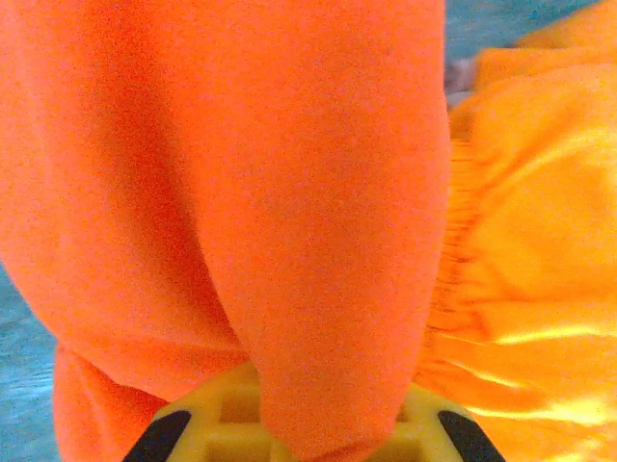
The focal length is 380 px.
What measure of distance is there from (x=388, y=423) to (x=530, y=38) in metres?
0.269

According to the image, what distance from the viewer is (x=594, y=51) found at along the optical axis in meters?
0.206

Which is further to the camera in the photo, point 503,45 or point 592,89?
point 503,45

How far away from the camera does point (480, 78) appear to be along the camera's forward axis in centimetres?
23.9

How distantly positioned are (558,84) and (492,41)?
0.096 m

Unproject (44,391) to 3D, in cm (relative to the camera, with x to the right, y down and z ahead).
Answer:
(-16.8, 10.3, 23.4)

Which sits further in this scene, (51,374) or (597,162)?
(51,374)

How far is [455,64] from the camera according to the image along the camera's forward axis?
0.258 metres

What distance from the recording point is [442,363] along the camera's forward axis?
8.69 inches

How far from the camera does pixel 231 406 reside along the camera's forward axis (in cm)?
6.9

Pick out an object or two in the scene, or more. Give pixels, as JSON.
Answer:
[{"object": "orange shorts", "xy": [290, 192]}]

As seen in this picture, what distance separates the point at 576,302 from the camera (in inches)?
7.80

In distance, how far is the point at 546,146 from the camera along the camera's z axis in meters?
0.185

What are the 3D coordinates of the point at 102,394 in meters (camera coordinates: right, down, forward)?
(-0.094, 0.075, 0.167)

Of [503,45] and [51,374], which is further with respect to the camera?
[503,45]

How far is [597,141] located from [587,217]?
0.038 metres

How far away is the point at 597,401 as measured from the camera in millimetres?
209

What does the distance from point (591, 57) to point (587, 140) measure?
0.057 meters
